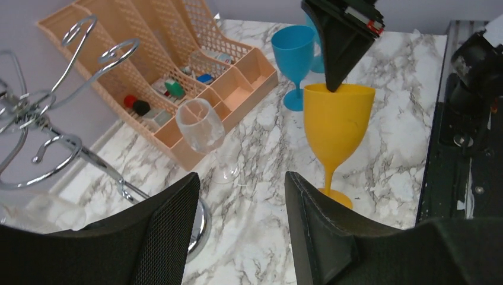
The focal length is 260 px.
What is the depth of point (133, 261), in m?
0.07
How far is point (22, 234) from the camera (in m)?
0.04
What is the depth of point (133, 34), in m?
0.63
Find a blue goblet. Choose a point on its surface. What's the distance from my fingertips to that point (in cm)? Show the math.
Where the fingertips would meet: pixel (241, 178), depth: about 14.9 cm
Blue goblet: pixel (292, 41), depth: about 52.2 cm
Forward = object depth - fingertip depth = 52.2 - 14.9 = 37.3 cm
Right of the fingertips: about 8.6 cm
Down from the fingertips: about -23.2 cm
Total distance = sqrt(forward^2 + right^2 + down^2) = sqrt(37.3^2 + 8.6^2 + (-23.2)^2) = 44.8 cm
